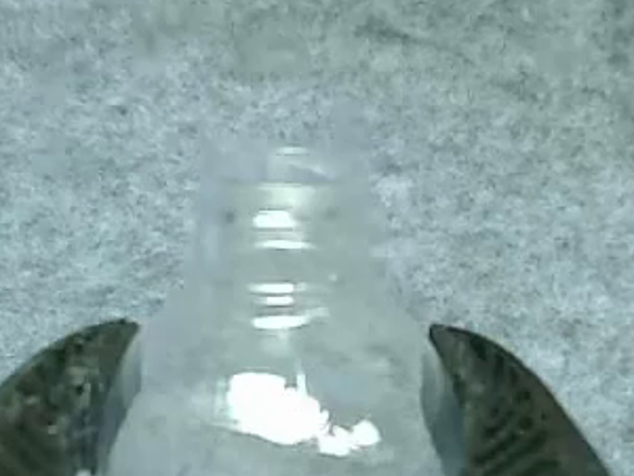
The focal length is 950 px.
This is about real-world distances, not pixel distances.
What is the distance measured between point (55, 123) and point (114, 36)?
0.024 meters

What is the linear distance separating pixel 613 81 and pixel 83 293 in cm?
12.5

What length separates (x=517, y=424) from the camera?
0.106 meters

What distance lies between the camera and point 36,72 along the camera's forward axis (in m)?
0.214

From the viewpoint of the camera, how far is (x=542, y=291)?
203 mm

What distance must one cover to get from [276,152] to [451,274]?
4.6 cm

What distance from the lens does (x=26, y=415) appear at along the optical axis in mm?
103

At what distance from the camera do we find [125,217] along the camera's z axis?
0.703 feet

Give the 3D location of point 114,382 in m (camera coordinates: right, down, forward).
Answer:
(-0.024, 0.017, 0.113)

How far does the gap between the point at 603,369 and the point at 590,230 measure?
2.9cm

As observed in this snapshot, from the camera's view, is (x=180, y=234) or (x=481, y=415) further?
(x=180, y=234)

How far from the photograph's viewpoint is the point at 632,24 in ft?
0.639

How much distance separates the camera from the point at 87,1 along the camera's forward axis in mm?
210

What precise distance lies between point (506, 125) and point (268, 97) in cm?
5.2

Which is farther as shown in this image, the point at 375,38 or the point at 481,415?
the point at 375,38

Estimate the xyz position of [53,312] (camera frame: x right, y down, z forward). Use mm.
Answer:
(-61, 17, 219)

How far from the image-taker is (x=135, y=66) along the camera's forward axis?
21.1 cm

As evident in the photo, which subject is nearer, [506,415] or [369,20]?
[506,415]

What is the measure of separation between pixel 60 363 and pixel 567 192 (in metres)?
0.122

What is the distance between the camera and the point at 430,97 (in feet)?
0.663

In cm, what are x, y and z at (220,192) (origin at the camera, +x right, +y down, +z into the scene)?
(-2.2, -1.0, 21.0)
